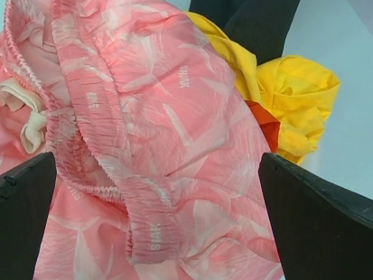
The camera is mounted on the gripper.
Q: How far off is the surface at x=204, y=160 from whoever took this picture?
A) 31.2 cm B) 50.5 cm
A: A
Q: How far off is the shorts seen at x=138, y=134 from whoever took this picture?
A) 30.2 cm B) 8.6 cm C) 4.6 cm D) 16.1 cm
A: A
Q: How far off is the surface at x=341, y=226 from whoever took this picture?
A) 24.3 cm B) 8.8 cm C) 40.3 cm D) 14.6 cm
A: B
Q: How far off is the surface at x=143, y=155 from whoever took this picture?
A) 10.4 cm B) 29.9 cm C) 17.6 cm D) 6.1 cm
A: B
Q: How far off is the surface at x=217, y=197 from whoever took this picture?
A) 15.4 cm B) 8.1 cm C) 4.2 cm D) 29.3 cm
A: D
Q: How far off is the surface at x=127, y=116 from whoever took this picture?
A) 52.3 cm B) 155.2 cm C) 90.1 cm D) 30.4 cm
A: D
